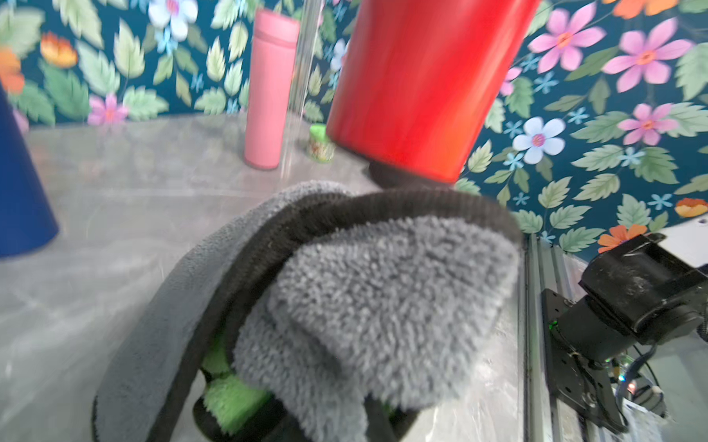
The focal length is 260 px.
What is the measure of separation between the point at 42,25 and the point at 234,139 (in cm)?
27.7

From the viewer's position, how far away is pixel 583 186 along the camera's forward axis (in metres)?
0.55

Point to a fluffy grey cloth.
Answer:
[368,299]

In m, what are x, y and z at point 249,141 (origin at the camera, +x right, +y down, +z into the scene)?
(-0.185, -0.130, 0.456)

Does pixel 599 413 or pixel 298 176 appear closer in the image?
pixel 599 413

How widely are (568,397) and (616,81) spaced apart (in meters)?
0.51

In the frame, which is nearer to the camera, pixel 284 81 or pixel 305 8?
pixel 284 81

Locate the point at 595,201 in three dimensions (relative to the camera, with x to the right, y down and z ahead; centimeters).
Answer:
(48.9, -3.7, 55.0)

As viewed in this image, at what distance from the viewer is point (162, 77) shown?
19.50 inches

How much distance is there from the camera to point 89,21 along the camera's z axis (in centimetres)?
38.5

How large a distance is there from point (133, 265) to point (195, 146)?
0.28m

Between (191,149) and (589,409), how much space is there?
65.1 cm

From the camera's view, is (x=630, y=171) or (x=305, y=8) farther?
(x=305, y=8)

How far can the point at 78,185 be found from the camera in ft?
1.03

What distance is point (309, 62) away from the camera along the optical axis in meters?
0.75

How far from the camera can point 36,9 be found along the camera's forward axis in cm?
34.1

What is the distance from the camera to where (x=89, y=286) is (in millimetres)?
228

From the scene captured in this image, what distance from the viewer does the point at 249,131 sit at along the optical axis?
449mm
